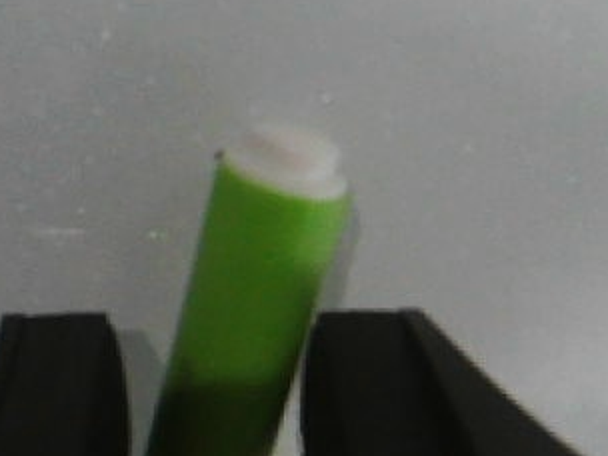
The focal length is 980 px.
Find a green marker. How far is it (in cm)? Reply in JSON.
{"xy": [281, 193], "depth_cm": 10.3}
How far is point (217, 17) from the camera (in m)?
0.119
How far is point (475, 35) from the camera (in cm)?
11.8
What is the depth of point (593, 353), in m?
0.125
